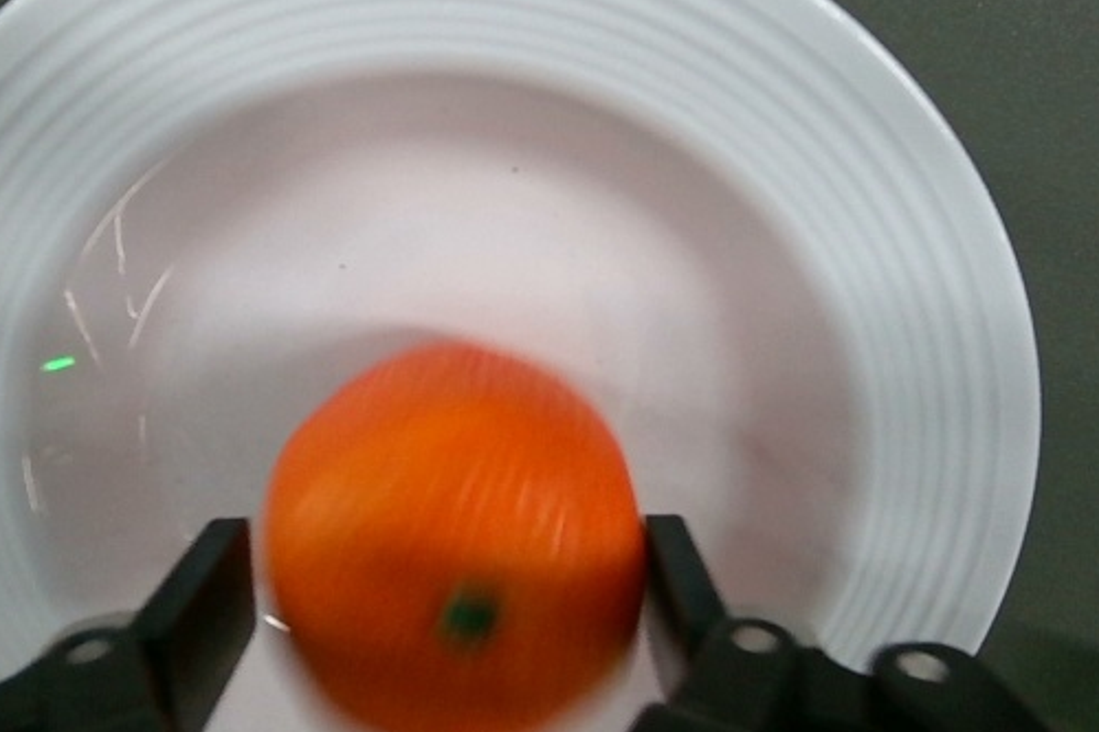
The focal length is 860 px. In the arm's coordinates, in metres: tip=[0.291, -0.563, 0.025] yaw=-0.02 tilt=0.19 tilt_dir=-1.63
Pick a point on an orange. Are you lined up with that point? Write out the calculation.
Orange: pixel (449, 546)
Going straight down, the gripper lands at: (449, 586)
Offset right in the picture ≈ 0.003 m
Offset up in the picture ≈ 0.030 m
Picture right, in the arm's axes = (cos(yaw), sin(yaw)) = (cos(-0.02), sin(-0.02)) = (1.000, -0.020)
Picture up, in the arm's axes = (-sin(yaw), cos(yaw)) = (0.020, 1.000)
Move = offset right · picture right + offset up · picture up = 0.003 · (1.000, -0.020) + 0.030 · (0.020, 1.000) = (0.004, 0.030) m
Target = tip + move = (0.291, -0.563) + (0.004, 0.030) = (0.295, -0.533) m
Length of the move = √(0.004² + 0.030²) = 0.030 m
Lined up (within 0.02 m)? 0.030 ≥ 0.02, so no
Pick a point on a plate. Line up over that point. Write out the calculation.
Plate: pixel (328, 117)
Going straight down, the gripper lands at: (449, 586)
Offset right in the picture ≈ -0.020 m
Offset up in the picture ≈ 0.089 m
Picture right, in the arm's axes = (cos(yaw), sin(yaw)) = (cos(-0.02), sin(-0.02)) = (1.000, -0.020)
Picture up, in the arm's axes = (-sin(yaw), cos(yaw)) = (0.020, 1.000)
Move = offset right · picture right + offset up · picture up = -0.020 · (1.000, -0.020) + 0.089 · (0.020, 1.000) = (-0.018, 0.089) m
Target = tip + move = (0.291, -0.563) + (-0.018, 0.089) = (0.273, -0.474) m
Length of the move = √((-0.018)² + 0.089²) = 0.091 m
Lined up already (within 0.02 m)? 0.091 ≥ 0.02, so no
